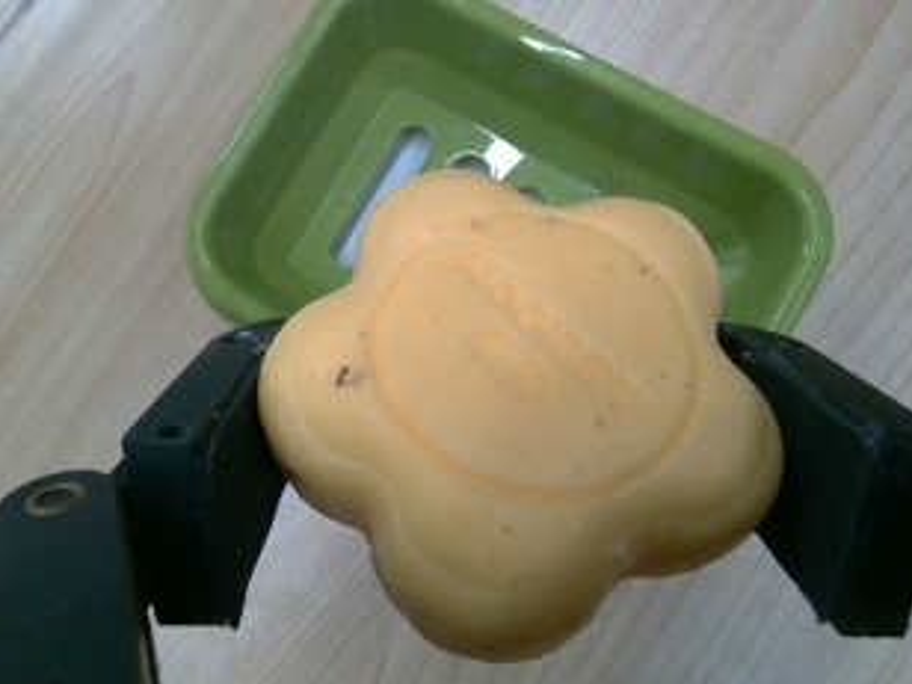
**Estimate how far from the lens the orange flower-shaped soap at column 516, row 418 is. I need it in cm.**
Looks like 6.8 cm.

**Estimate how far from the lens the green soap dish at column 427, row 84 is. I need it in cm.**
Looks like 16.3 cm.

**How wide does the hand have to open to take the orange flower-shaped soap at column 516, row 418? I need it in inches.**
roughly 2.2 in

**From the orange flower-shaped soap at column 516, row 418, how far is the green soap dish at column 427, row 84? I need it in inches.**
The distance is about 4.8 in.

